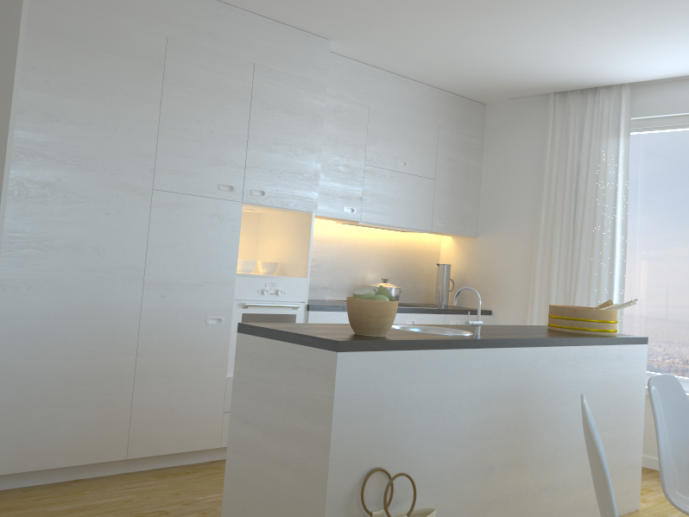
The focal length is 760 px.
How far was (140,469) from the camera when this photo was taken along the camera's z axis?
4.30 metres

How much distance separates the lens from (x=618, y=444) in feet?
13.6

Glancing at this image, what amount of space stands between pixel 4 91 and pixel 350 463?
1834 millimetres

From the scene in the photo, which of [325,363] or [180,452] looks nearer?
[325,363]

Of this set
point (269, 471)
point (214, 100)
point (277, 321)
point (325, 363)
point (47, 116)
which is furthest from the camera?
point (277, 321)

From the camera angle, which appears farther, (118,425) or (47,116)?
(118,425)

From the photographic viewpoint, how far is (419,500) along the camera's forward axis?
3.03 m

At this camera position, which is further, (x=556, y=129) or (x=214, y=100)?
(x=556, y=129)

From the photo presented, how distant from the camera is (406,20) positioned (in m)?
4.48

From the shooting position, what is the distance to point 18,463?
12.3ft

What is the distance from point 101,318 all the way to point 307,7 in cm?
210

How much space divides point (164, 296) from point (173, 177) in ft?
2.18

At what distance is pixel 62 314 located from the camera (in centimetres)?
385

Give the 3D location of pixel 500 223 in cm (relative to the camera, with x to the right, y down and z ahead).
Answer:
(129, -30, 634)

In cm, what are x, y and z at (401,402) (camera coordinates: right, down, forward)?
(22, 54, 293)

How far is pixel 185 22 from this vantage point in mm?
4240

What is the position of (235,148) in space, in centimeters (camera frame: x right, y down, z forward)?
(-65, -65, 452)

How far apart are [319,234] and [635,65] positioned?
2.52m

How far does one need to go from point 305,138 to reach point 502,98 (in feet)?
7.10

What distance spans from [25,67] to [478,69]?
3110 mm

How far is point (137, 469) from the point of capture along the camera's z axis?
4.29 m

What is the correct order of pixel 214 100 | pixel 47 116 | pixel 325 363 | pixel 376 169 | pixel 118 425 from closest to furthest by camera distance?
1. pixel 325 363
2. pixel 47 116
3. pixel 118 425
4. pixel 214 100
5. pixel 376 169

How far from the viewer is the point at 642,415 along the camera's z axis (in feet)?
14.2
